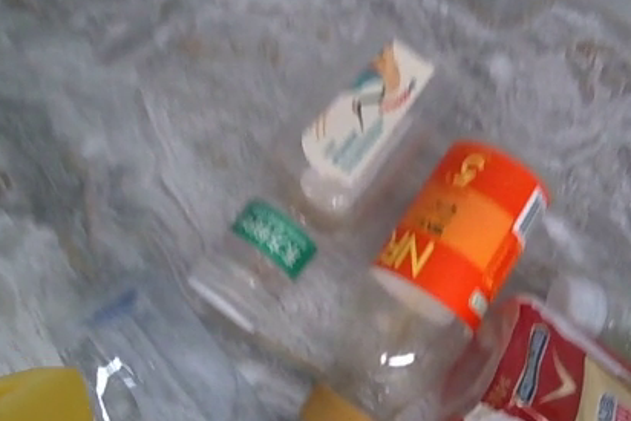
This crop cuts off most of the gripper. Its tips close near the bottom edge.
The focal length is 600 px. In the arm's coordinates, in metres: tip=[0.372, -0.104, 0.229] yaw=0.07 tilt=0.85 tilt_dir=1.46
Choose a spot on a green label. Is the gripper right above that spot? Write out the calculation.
Green label: pixel (259, 225)
Where the gripper would land: (304, 414)
Gap right in the image ≈ -0.026 m
Gap up in the image ≈ 0.079 m
Image right, in the arm's axes = (cos(yaw), sin(yaw)) = (cos(0.07), sin(0.07)) = (0.998, 0.070)
Image up, in the arm's axes = (-sin(yaw), cos(yaw)) = (-0.070, 0.998)
Move = gap right × image right + gap up × image up = -0.026 × (0.998, 0.070) + 0.079 × (-0.070, 0.998) = (-0.031, 0.077) m
New position = tip + move = (0.372, -0.104) + (-0.031, 0.077) = (0.341, -0.027) m
Length of the move = √((-0.031)² + 0.077²) = 0.083 m
Lined up (within 0.02 m)? 0.083 ≥ 0.02, so no
